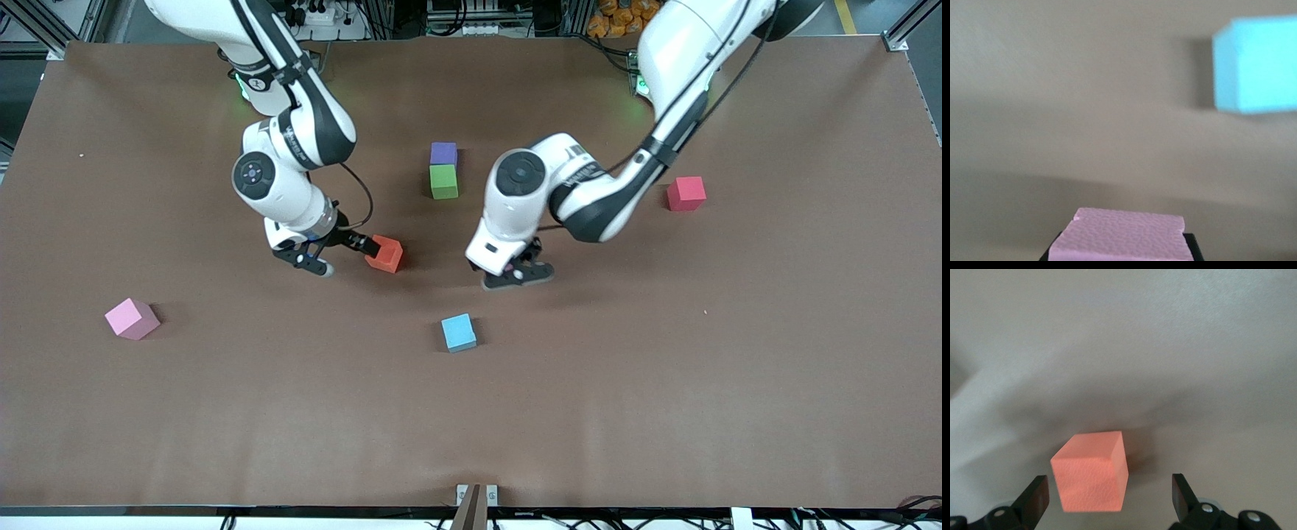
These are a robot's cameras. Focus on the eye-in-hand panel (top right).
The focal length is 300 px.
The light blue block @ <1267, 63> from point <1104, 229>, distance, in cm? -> 16 cm.
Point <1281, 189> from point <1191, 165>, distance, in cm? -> 9 cm.
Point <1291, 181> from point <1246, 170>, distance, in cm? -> 4 cm.
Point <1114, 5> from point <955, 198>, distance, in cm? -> 22 cm.
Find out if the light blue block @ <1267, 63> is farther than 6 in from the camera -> Yep.
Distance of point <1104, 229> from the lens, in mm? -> 141 mm.
